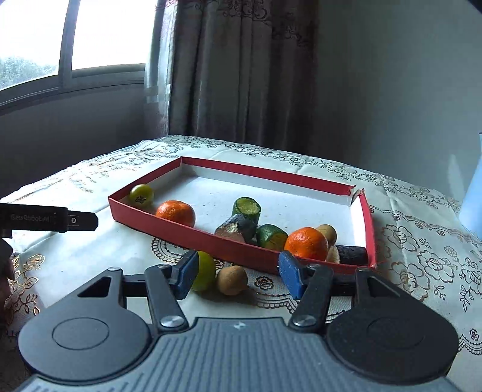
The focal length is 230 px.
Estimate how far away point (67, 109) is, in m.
0.64
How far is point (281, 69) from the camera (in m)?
1.03
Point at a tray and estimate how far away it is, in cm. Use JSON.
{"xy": [293, 202], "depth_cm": 33.7}
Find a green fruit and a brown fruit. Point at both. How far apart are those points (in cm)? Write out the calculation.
Green fruit: pixel (206, 273), depth ~ 17.9 cm
Brown fruit: pixel (231, 279), depth ~ 17.4 cm
Offset across the image ~ 2.1 cm
Depth offset = 17.9 - 17.4 = 0.5 cm
Total distance = sqrt(offset across the image**2 + depth offset**2) = sqrt(2.1**2 + 0.5**2) = 2.2 cm
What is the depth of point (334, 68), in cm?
101.0
